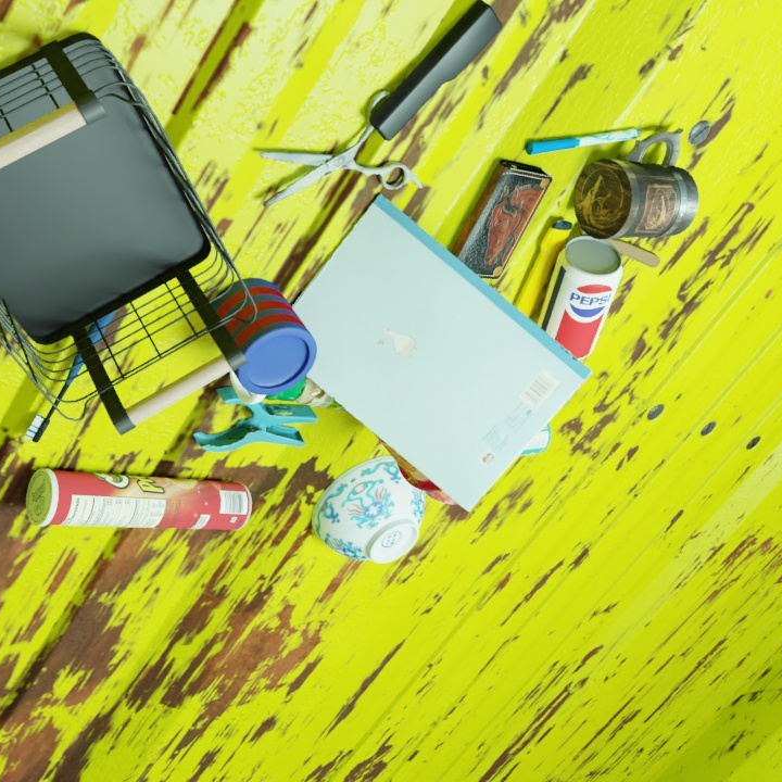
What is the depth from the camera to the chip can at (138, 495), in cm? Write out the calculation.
Edges: (25, 496), (251, 502)
Real size parallel to the image plane ≈ 22.0 cm
Size in the image = √((251 − 25)² + (502 − 496)²) = 226 px
Focal length ≈ 1000 px
Distance from the camera = focal length × real size ÷ size in the image = 1000 × 22.0 ÷ 226 = 97.3 cm
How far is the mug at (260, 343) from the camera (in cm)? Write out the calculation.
Edges: (249, 278), (283, 392)
Real size parallel to the image plane ≈ 10.7 cm
Size in the image = √((283 − 249)² + (392 − 278)²) = 119 px
Distance from the camera = focal length × real size ÷ size in the image = 1000 × 10.7 ÷ 119 = 89.9 cm
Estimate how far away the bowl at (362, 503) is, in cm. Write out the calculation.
Edges: (333, 550), (409, 482)
Real size parallel to the image plane ≈ 12.0 cm
Size in the image = √((409 − 333)² + (550 − 482)²) = 102 px
Distance from the camera = focal length × real size ÷ size in the image = 1000 × 12.0 ÷ 102 = 117.6 cm
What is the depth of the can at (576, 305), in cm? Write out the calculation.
Edges: (603, 239), (566, 350)
Real size parallel to the image plane ≈ 12.8 cm
Size in the image = √((603 − 566)² + (350 − 239)²) = 117 px
Distance from the camera = focal length × real size ÷ size in the image = 1000 × 12.8 ÷ 117 = 109.4 cm
